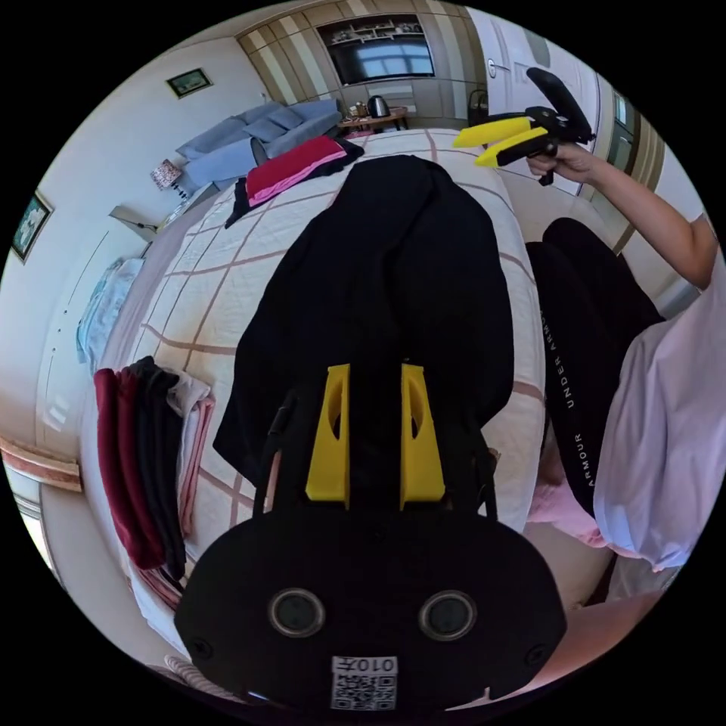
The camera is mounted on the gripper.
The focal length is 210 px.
Given point (240, 482) and point (230, 240), return the one farther from the camera.
Answer:
point (230, 240)
What's the distance from my viewpoint to point (192, 342) in metres?
Answer:
0.318
Which one is deeper in the image, point (514, 514) or point (315, 184)?
Answer:
point (315, 184)
